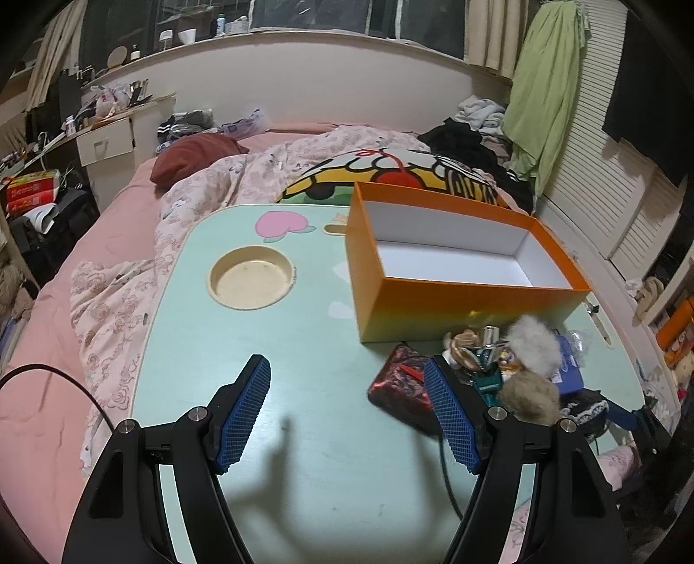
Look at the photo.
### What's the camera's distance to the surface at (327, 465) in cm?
13.3 centimetres.

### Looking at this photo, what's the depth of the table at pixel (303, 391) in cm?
16.3 centimetres.

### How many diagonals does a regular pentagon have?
A regular pentagon has five diagonals.

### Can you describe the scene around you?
I'm looking over a pale green tabletop in a cluttered bedroom, with my two blue-padded gripper fingers in front of me. On the table are a large box, a round shallow dish and a pile of small mixed items. Behind it is a bed with pink bedding, and there are windows along the back wall.

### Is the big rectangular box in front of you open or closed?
It is open at the top, showing its white inside.

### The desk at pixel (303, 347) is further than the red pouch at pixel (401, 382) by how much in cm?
3.5 centimetres.

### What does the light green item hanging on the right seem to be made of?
Soft fabric

